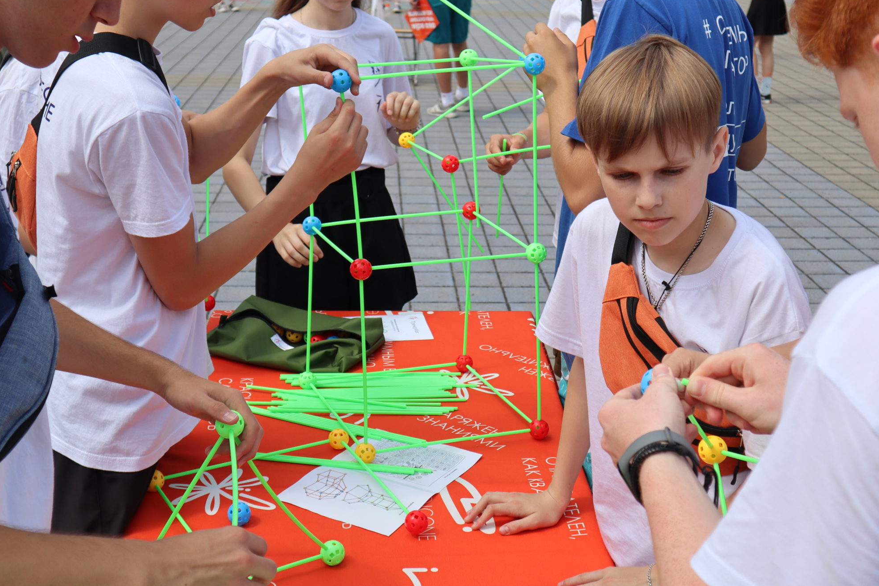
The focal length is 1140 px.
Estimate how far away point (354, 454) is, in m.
1.43
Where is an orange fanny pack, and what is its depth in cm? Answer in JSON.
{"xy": [643, 338], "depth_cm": 120.0}
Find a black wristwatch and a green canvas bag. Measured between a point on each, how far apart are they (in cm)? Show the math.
Black wristwatch: at (651, 450), depth: about 85.6 cm
Green canvas bag: at (292, 337), depth: about 173.4 cm
Offset in the image plane: about 38.2 cm
Depth offset = 173.4 - 85.6 = 87.8 cm
Straight-line distance = sqrt(offset in the image plane^2 + depth offset^2) = sqrt(38.2^2 + 87.8^2) = 95.8 cm
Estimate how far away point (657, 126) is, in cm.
118.1
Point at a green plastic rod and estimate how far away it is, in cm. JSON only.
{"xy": [351, 464], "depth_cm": 141.3}
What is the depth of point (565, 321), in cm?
136.9
